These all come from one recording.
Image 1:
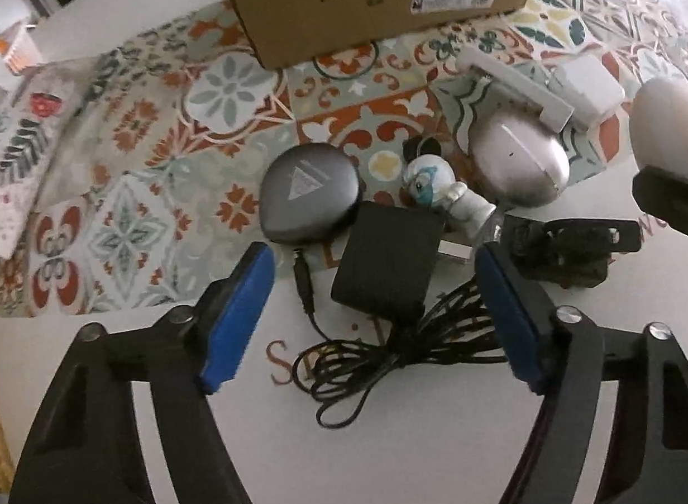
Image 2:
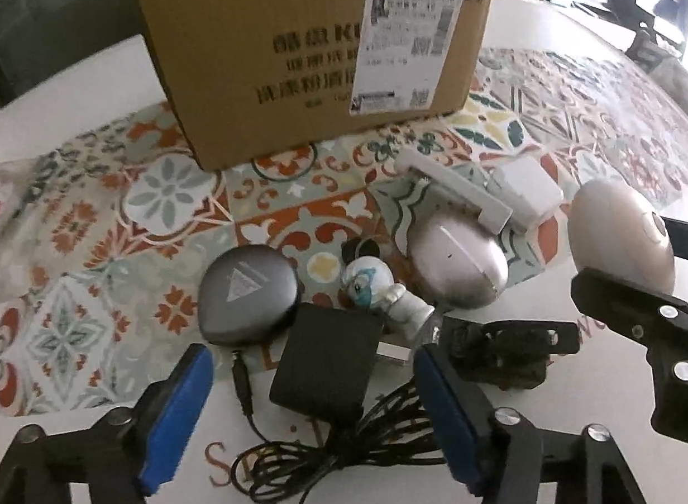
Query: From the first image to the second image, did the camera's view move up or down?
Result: up
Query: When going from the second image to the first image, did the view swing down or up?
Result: down
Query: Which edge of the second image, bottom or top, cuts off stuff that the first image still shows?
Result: bottom
